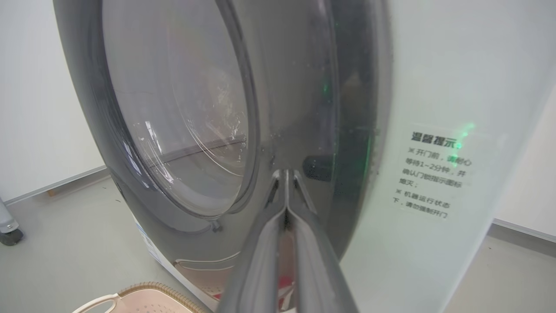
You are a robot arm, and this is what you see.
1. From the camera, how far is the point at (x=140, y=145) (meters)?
Depth: 0.33 meters.
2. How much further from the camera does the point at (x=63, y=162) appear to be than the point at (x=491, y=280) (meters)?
Roughly 0.36 meters.
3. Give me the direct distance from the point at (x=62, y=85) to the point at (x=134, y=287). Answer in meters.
About 0.93 meters, straight-line.
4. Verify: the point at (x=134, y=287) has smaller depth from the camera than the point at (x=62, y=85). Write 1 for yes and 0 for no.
1
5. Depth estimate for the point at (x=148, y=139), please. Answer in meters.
Close to 0.32 meters.
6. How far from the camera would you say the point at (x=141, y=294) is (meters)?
Looks like 0.36 meters.
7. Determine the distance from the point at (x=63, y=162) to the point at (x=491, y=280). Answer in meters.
Looks like 1.53 meters.
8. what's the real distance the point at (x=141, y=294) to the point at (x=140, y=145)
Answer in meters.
0.26 meters or so.
